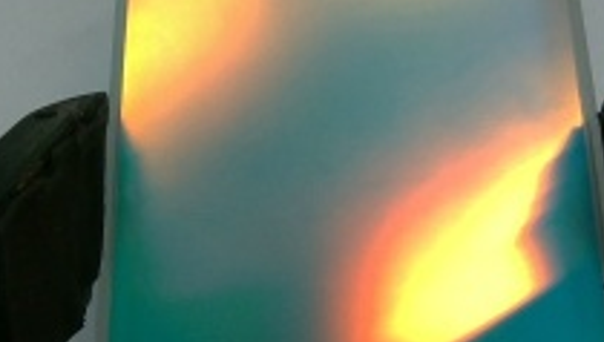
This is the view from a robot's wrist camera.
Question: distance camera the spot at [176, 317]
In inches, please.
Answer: Estimated at 3.1 inches.

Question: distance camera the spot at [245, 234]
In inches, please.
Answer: Estimated at 3.2 inches.

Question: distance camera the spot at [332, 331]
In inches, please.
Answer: Estimated at 3.1 inches.

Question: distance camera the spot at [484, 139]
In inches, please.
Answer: Estimated at 3.3 inches.

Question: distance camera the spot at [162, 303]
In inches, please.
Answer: Estimated at 3.1 inches.

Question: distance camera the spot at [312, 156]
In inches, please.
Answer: Estimated at 3.2 inches.

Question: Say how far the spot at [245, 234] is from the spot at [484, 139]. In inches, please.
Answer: The distance is about 1.3 inches.

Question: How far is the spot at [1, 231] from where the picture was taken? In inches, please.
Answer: That's 2.6 inches.

